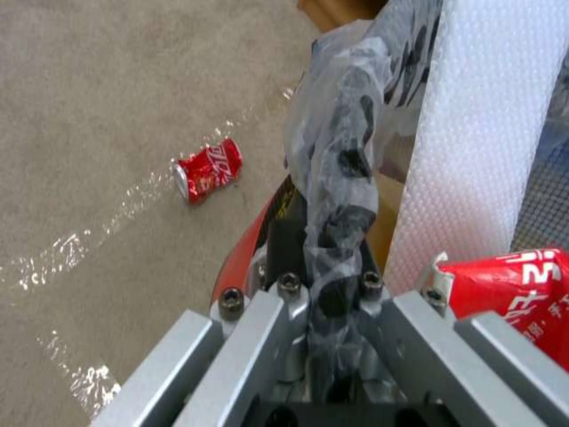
Range to the red wrapper located at (210, 169)?
1: 1128 mm
2: 551 mm
2

What is the longest dimension of the red wrapper located at (210, 169)?
1: 75 mm
2: 124 mm
3: 45 mm
2

